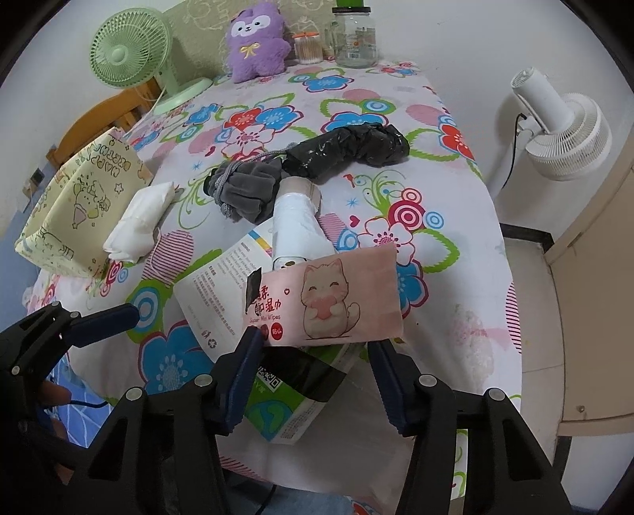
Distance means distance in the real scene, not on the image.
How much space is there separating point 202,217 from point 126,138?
0.506m

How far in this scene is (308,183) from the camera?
0.174m

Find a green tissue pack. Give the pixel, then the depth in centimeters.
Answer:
(285, 412), 10.6 centimeters

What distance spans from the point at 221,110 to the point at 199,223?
262mm

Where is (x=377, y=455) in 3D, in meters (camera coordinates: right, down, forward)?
(0.034, 0.101, 0.103)

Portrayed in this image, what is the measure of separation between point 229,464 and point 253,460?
0.056 ft

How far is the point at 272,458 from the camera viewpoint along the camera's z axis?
109 millimetres

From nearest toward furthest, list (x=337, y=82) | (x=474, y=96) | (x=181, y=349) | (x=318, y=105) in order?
1. (x=181, y=349)
2. (x=318, y=105)
3. (x=337, y=82)
4. (x=474, y=96)

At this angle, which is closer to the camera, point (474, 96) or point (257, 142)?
point (257, 142)

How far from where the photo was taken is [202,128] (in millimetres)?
296

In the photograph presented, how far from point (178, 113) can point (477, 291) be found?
1.925ft

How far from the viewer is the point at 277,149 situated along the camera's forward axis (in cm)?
23.2

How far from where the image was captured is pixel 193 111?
1.165ft

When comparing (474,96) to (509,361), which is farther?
(474,96)

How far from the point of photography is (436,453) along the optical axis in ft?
0.144

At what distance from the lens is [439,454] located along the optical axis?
0.043 m

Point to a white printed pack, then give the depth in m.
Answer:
[214, 293], 0.150 m

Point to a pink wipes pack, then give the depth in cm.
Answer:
(333, 293), 10.3 cm

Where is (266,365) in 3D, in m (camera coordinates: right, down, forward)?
(-0.024, 0.048, 0.115)

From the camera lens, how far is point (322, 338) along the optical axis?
0.328ft
